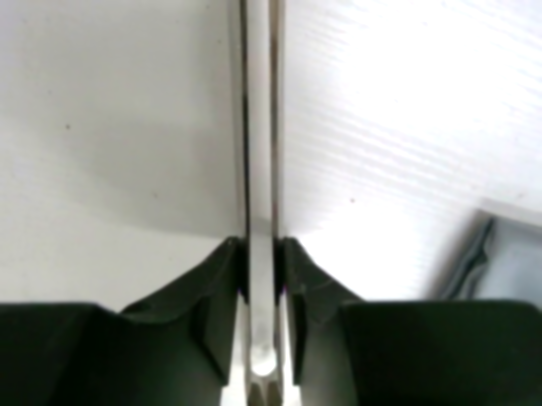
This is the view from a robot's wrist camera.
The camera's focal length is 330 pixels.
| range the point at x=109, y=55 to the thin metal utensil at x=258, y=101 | 6 centimeters |
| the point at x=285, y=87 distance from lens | 13 centimeters |
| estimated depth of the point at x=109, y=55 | 12 centimeters |
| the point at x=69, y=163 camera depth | 14 centimeters |
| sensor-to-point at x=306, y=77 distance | 13 centimeters |
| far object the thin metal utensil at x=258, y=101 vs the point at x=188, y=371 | The thin metal utensil at x=258, y=101 |
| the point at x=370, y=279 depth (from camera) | 17 centimeters |
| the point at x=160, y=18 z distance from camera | 12 centimeters |
